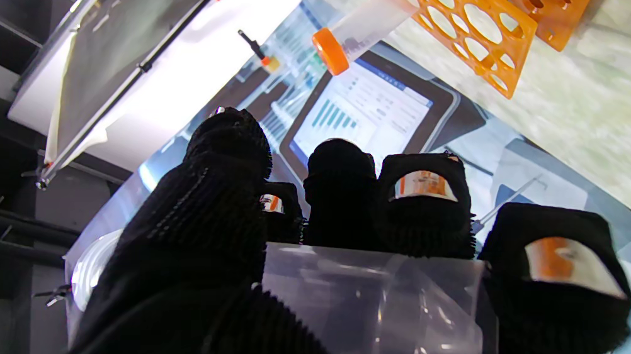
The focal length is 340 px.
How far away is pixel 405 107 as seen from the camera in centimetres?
76.9

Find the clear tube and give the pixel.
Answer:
[380,320]

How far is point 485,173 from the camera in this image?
1.992 feet

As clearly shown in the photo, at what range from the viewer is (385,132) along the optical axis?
0.77m

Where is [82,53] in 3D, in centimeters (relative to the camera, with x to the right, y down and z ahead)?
(-131.1, -69.5, 205.2)

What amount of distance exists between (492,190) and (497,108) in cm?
17.6

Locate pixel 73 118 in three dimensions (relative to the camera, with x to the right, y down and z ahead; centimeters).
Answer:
(-104.6, -25.1, 157.0)

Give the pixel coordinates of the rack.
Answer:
(493, 38)

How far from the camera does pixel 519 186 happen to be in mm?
561

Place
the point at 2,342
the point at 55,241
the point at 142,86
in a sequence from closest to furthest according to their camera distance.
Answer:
1. the point at 142,86
2. the point at 2,342
3. the point at 55,241

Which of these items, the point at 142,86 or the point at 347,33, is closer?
the point at 347,33

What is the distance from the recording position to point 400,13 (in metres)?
0.26

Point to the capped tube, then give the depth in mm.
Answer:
[361,27], 256 mm

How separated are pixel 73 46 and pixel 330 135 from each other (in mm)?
2176

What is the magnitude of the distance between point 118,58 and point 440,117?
4.878ft

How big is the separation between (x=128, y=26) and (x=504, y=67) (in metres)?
1.98

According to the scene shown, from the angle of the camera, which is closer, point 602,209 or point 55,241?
point 602,209

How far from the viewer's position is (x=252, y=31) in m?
1.17

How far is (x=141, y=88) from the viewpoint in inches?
55.04

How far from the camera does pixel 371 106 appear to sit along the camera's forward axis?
0.82 meters
